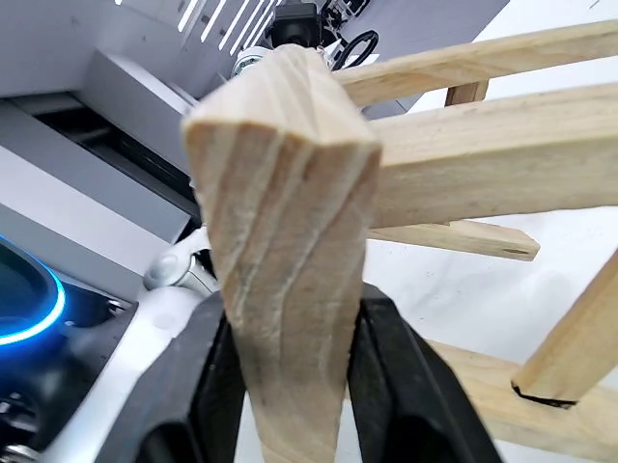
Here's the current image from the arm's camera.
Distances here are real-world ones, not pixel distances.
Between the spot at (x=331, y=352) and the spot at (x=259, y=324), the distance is 19mm.
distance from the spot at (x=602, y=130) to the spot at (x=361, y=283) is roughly 60mm
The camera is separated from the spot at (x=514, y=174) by 65mm.
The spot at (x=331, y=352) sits 71mm from the camera.
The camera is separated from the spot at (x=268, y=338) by 68mm.
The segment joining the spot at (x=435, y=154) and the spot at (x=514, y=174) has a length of 18mm.
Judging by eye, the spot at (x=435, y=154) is 66mm from the camera.
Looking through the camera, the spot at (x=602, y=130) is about 60mm away.
